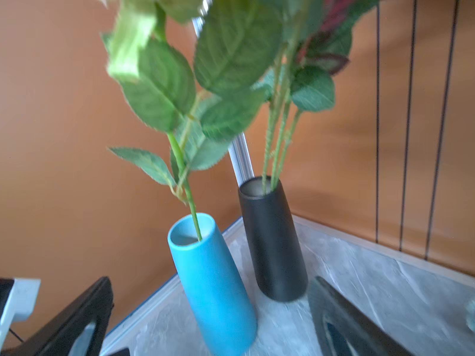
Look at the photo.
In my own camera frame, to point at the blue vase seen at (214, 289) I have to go down.
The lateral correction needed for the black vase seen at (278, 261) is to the right.
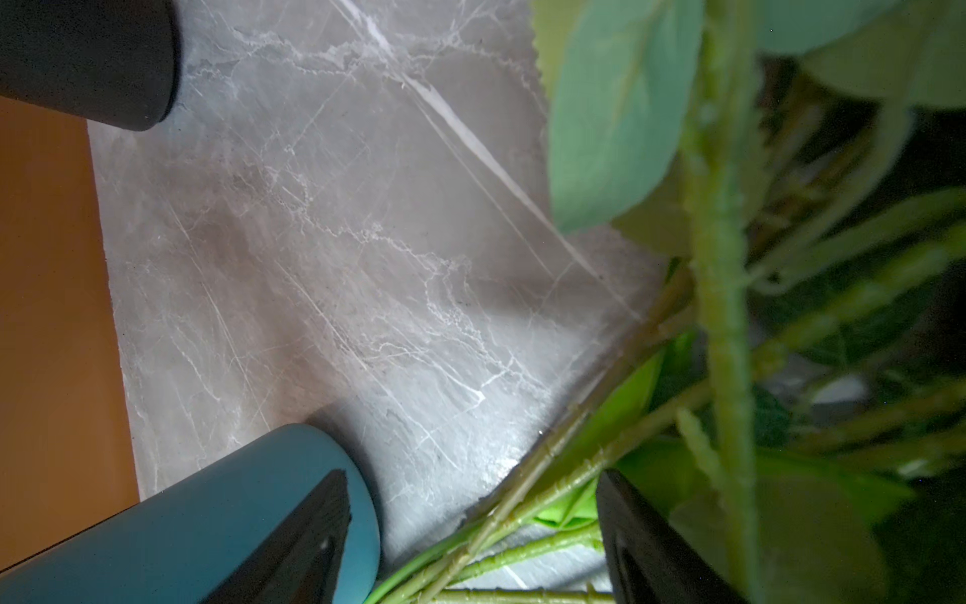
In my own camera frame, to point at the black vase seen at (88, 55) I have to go up.
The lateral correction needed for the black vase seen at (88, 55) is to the left.
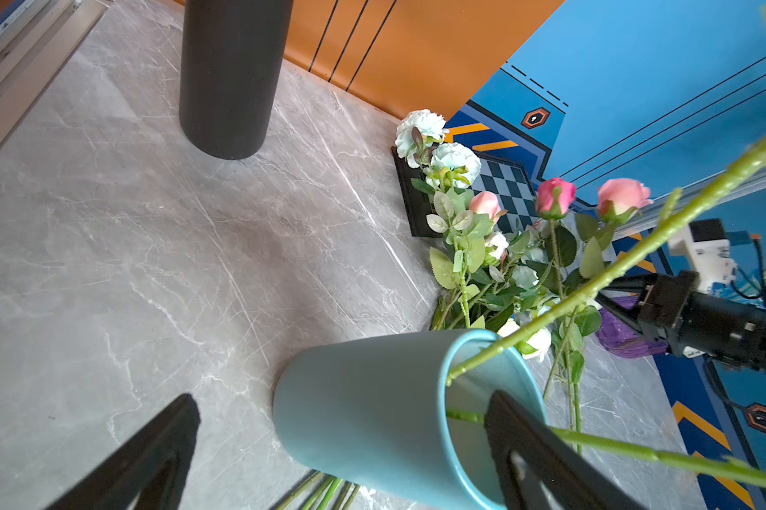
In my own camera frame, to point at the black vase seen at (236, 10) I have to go up.
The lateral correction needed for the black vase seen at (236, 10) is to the left.
